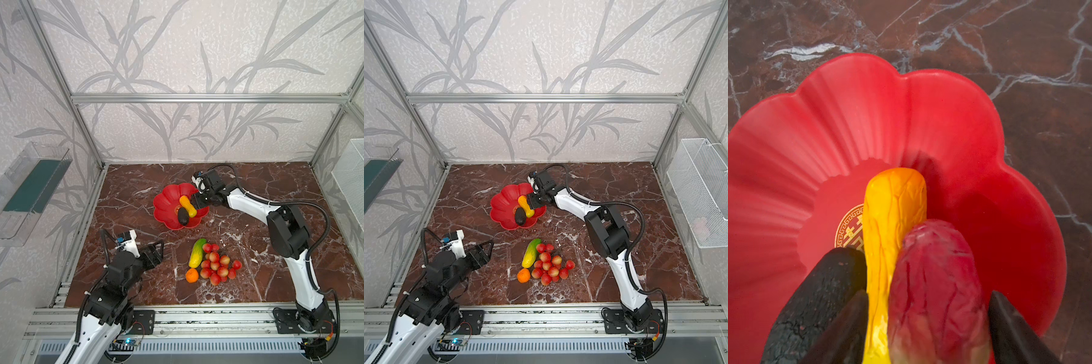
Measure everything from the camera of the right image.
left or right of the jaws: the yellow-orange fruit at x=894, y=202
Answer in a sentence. For alignment with the yellow-orange fruit at x=894, y=202, the direction of travel is left.
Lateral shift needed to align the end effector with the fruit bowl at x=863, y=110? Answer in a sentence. The TCP must translate sideways to align with the fruit bowl at x=863, y=110, by 0.048 metres to the left.
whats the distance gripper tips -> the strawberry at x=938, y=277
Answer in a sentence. The distance from the fingertips to the strawberry at x=938, y=277 is 0.018 metres.
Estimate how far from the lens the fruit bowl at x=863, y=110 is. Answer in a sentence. The distance between the lens and the fruit bowl at x=863, y=110 is 0.165 metres.
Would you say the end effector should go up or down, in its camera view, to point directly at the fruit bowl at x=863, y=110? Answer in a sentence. In my own camera frame, to point at the fruit bowl at x=863, y=110 I have to go up.
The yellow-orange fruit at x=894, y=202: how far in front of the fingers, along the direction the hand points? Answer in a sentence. The approach depth from the fingertips to the yellow-orange fruit at x=894, y=202 is about 0.048 metres.
